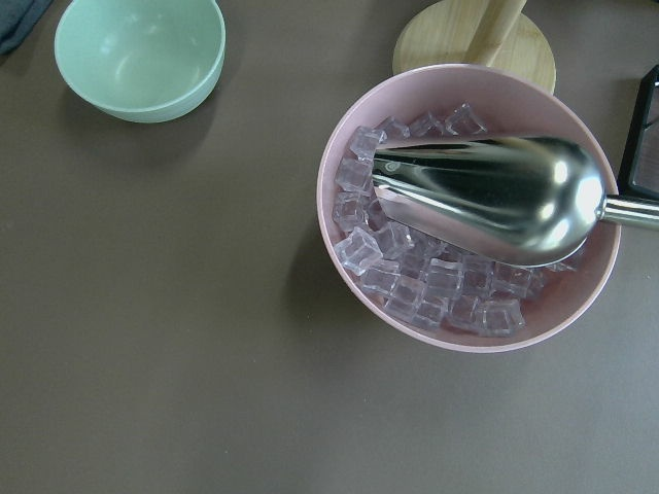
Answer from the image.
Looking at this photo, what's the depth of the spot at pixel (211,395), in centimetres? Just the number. 36.3
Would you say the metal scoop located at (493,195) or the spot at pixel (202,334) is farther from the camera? spot at pixel (202,334)
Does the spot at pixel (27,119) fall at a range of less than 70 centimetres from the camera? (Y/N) Y.
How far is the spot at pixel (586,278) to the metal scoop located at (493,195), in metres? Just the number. 0.085
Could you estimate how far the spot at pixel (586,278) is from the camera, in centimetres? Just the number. 31.2
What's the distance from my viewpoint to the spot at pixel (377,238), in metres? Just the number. 0.335
